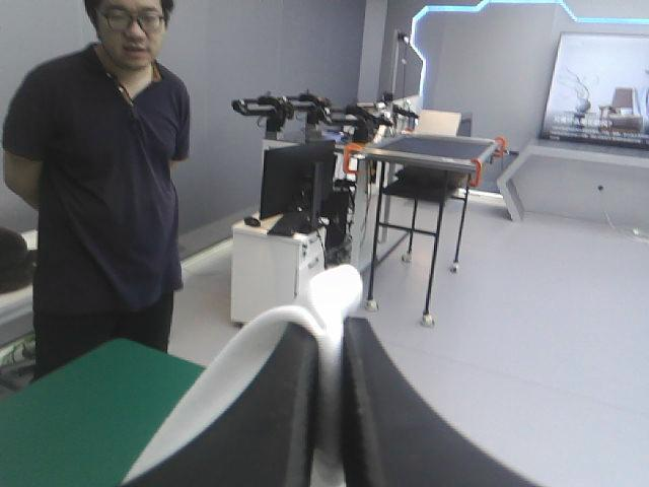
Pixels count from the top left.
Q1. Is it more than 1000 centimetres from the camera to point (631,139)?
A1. No.

